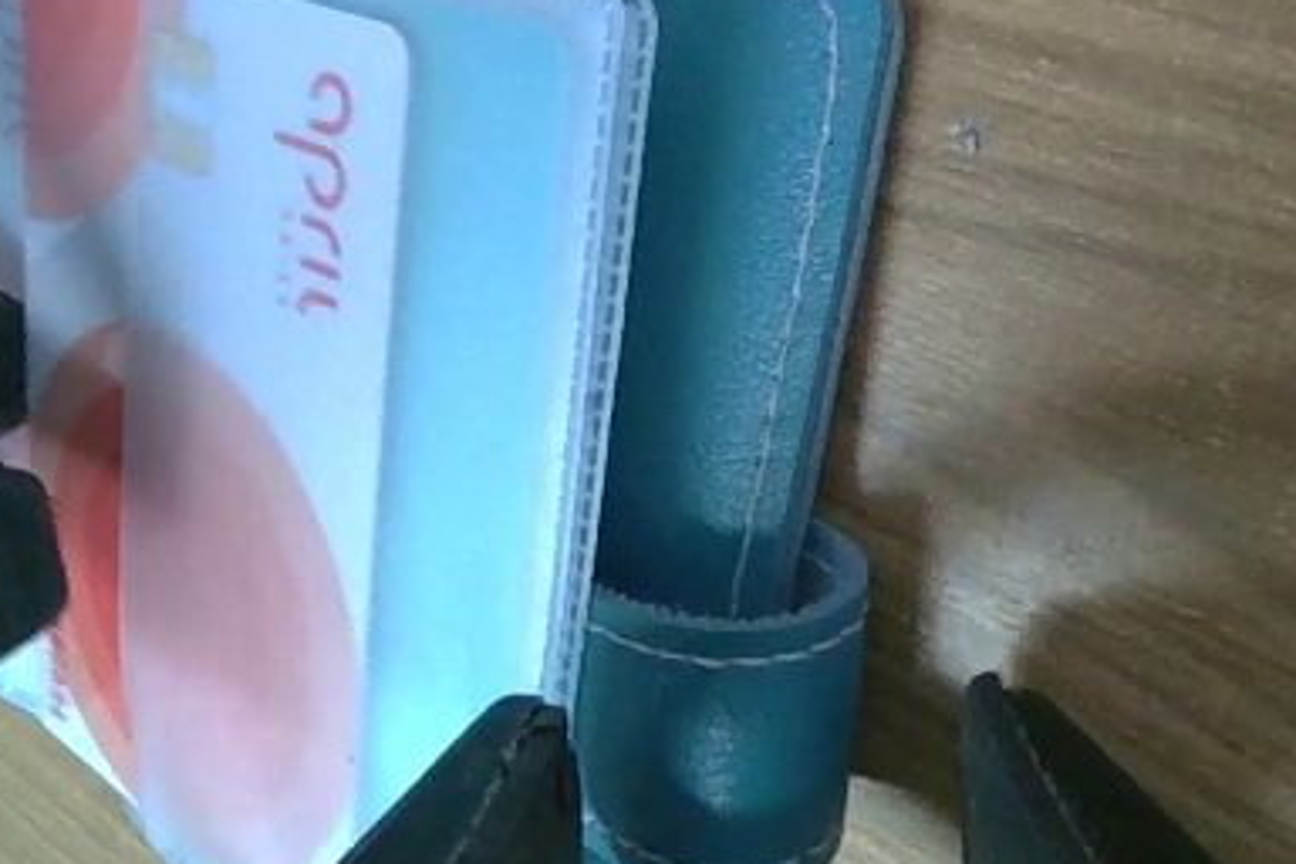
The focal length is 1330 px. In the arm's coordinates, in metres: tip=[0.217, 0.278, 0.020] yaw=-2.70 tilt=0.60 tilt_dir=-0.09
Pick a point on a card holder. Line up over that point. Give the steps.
Card holder: pixel (727, 626)
Where the gripper would land: (771, 766)
Gap right in the picture ≈ -0.001 m
Gap up in the picture ≈ 0.013 m
Picture right, in the arm's axes = (cos(yaw), sin(yaw)) = (cos(-2.70), sin(-2.70)) = (-0.904, -0.427)
Picture up, in the arm's axes = (-sin(yaw), cos(yaw)) = (0.427, -0.904)
Move = gap right * picture right + gap up * picture up = -0.001 * (-0.904, -0.427) + 0.013 * (0.427, -0.904) = (0.006, -0.011) m
Goal = tip + move = (0.217, 0.278) + (0.006, -0.011) = (0.223, 0.267) m
Distance to move = sqrt(0.006^2 + (-0.011)^2) = 0.013 m
Lined up before the move (within 0.02 m)? 0.013 < 0.02, so yes
